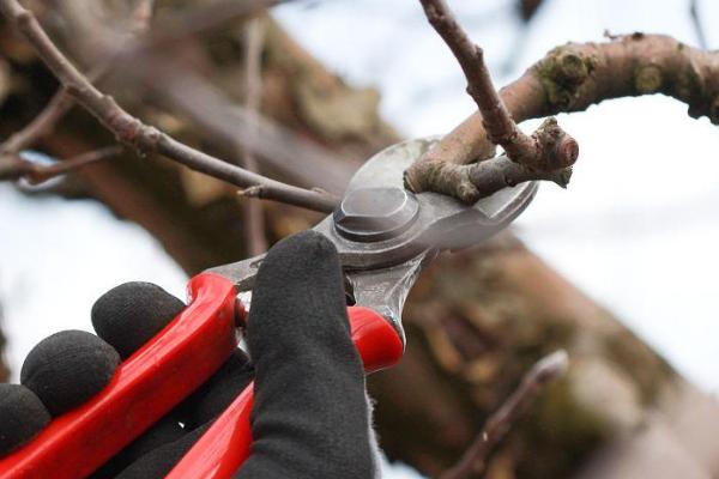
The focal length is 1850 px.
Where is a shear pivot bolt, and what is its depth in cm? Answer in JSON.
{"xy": [375, 213], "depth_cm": 43.0}
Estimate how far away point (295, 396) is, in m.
0.377
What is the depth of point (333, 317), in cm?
38.6
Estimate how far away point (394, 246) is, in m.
0.429
